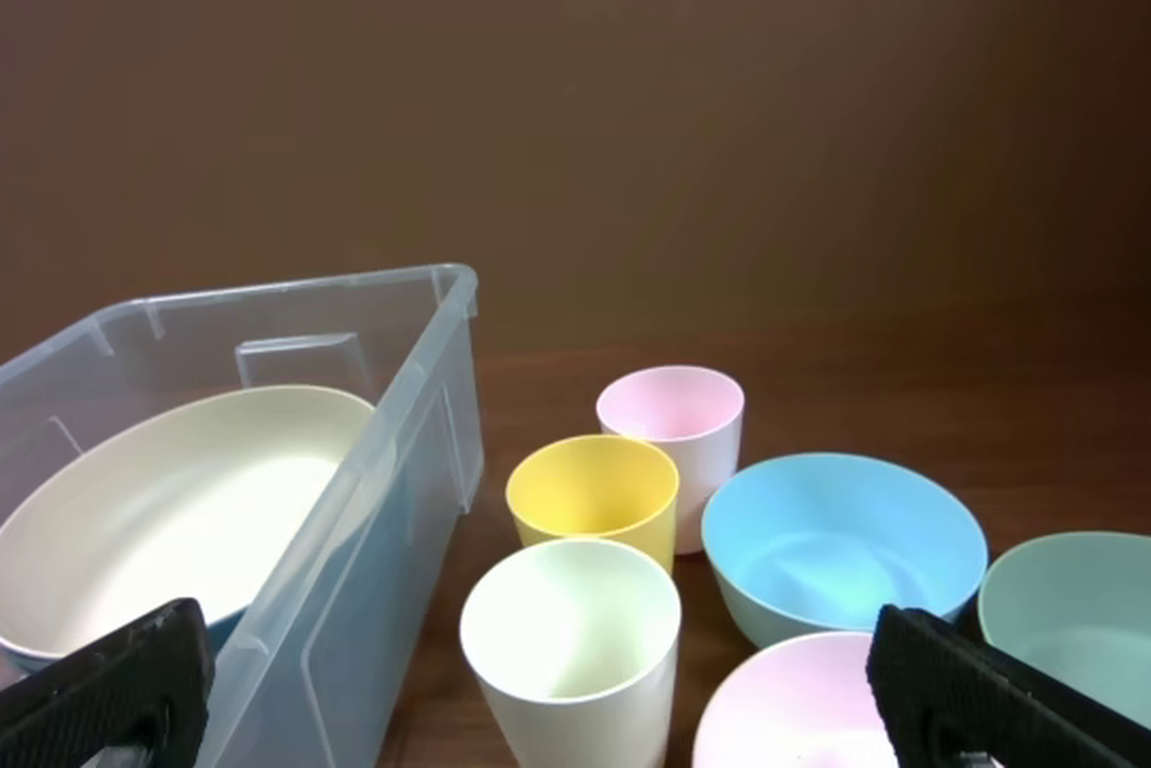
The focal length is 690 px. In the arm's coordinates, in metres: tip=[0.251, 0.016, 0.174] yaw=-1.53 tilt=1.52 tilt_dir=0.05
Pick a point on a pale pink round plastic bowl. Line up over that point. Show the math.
Pale pink round plastic bowl: at (789, 715)
Where the gripper would land: below the image
Error right in the image ≈ 0.063 m
Error up in the image ≈ 0.105 m
Image right, in the arm's axes = (cos(yaw), sin(yaw)) = (cos(-1.53), sin(-1.53)) = (0.041, -0.999)
Image up, in the arm's axes = (-sin(yaw), cos(yaw)) = (0.999, 0.041)
Move = error right × image right + error up × image up = 0.063 × (0.041, -0.999) + 0.105 × (0.999, 0.041) = (0.107, -0.059) m
New position = tip + move = (0.251, 0.016) + (0.107, -0.059) = (0.358, -0.043) m
Length of the move = √(0.107² + (-0.059)²) = 0.122 m
Lined up before the move (within 0.02 m)? 0.122 ≥ 0.02, so no
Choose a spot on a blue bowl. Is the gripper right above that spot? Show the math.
Blue bowl: at (843, 536)
Where the gripper would land: below the image
Error right in the image ≈ 0.123 m
Error up in the image ≈ 0.217 m
Image right, in the arm's axes = (cos(yaw), sin(yaw)) = (cos(-1.53), sin(-1.53)) = (0.041, -0.999)
Image up, in the arm's axes = (-sin(yaw), cos(yaw)) = (0.999, 0.041)
Move = error right × image right + error up × image up = 0.123 × (0.041, -0.999) + 0.217 × (0.999, 0.041) = (0.222, -0.114) m
New position = tip + move = (0.251, 0.016) + (0.222, -0.114) = (0.473, -0.098) m
Length of the move = √(0.222² + (-0.114)²) = 0.250 m
Lined up (within 0.02 m)? 0.250 ≥ 0.02, so no
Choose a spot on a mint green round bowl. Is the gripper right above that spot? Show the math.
Mint green round bowl: at (1111, 609)
Where the gripper would land: below the image
Error right in the image ≈ 0.210 m
Error up in the image ≈ 0.147 m
Image right, in the arm's axes = (cos(yaw), sin(yaw)) = (cos(-1.53), sin(-1.53)) = (0.041, -0.999)
Image up, in the arm's axes = (-sin(yaw), cos(yaw)) = (0.999, 0.041)
Move = error right × image right + error up × image up = 0.210 × (0.041, -0.999) + 0.147 × (0.999, 0.041) = (0.155, -0.204) m
New position = tip + move = (0.251, 0.016) + (0.155, -0.204) = (0.406, -0.188) m
Length of the move = √(0.155² + (-0.204)²) = 0.256 m
Lined up (within 0.02 m)? 0.256 ≥ 0.02, so no
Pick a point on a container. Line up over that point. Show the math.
Container: at (363, 333)
Where the gripper would land: below the image
Error right in the image ≈ -0.146 m
Error up in the image ≈ 0.350 m
Image right, in the arm's axes = (cos(yaw), sin(yaw)) = (cos(-1.53), sin(-1.53)) = (0.041, -0.999)
Image up, in the arm's axes = (-sin(yaw), cos(yaw)) = (0.999, 0.041)
Move = error right × image right + error up × image up = -0.146 × (0.041, -0.999) + 0.350 × (0.999, 0.041) = (0.344, 0.160) m
New position = tip + move = (0.251, 0.016) + (0.344, 0.160) = (0.595, 0.176) m
Length of the move = √(0.344² + 0.160²) = 0.379 m
Lined up before the move (within 0.02 m)? 0.379 ≥ 0.02, so no
